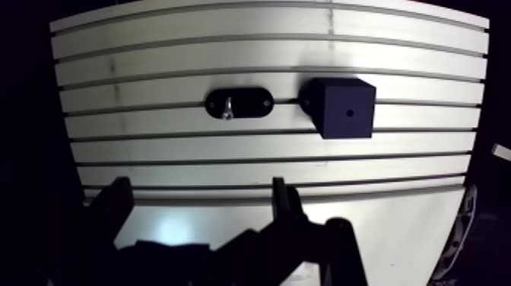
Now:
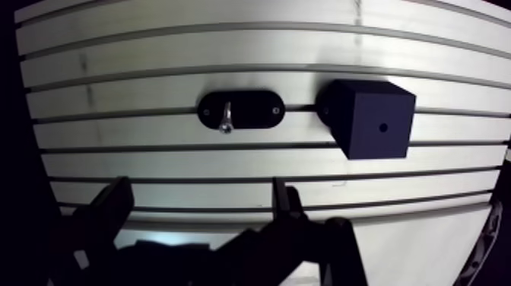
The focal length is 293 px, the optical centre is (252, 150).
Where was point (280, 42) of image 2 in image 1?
[269, 49]
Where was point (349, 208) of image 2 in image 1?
[331, 186]
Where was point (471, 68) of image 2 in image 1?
[434, 64]
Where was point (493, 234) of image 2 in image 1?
[470, 214]
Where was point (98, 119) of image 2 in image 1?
[123, 111]
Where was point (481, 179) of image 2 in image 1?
[453, 162]
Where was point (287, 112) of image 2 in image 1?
[275, 105]
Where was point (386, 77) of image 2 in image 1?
[356, 75]
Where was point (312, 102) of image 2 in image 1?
[296, 96]
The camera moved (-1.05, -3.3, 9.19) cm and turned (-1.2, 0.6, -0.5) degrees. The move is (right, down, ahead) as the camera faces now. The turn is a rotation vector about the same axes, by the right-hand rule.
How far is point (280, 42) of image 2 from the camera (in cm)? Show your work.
Match in image 1: (269, 49)
Lens distortion: too large to triangulate
Estimated depth: about 31.9 cm
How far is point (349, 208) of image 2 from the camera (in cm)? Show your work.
Match in image 1: (331, 186)
Lens distortion: too large to triangulate
Estimated depth: about 41.8 cm
